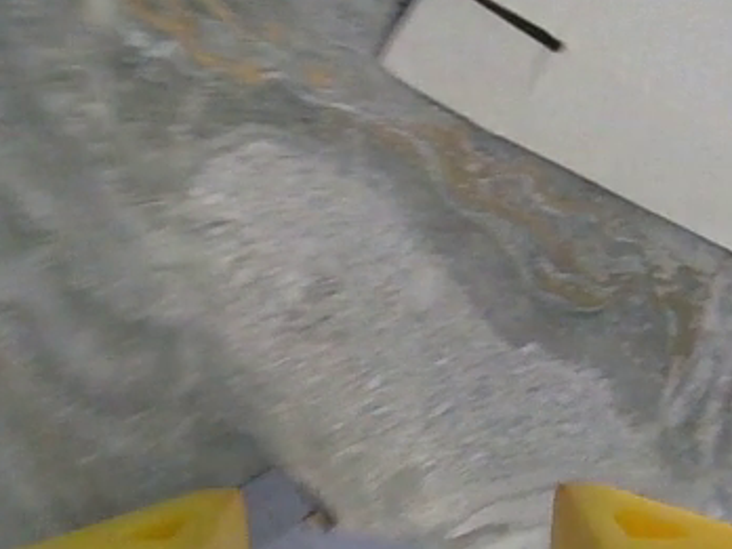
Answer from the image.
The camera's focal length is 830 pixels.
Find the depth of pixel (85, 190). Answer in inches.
The range from the camera to pixel (85, 190) is 6.5 in.
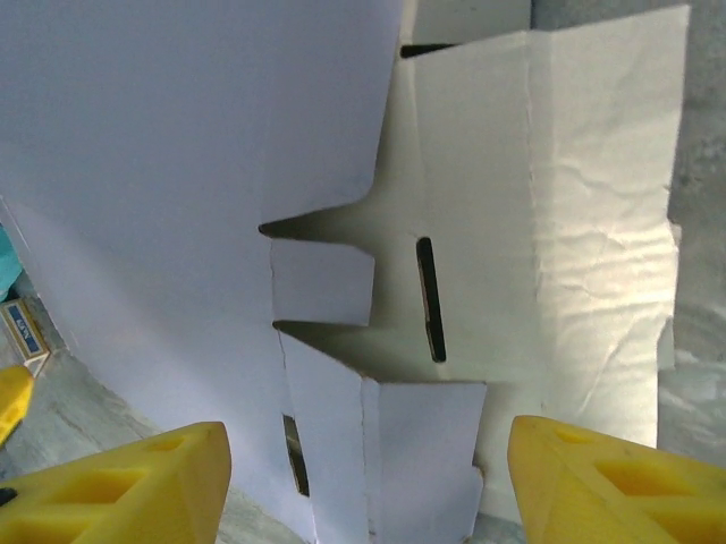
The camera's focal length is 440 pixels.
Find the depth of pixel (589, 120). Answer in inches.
The range from the camera to pixel (589, 120) is 4.2 in.
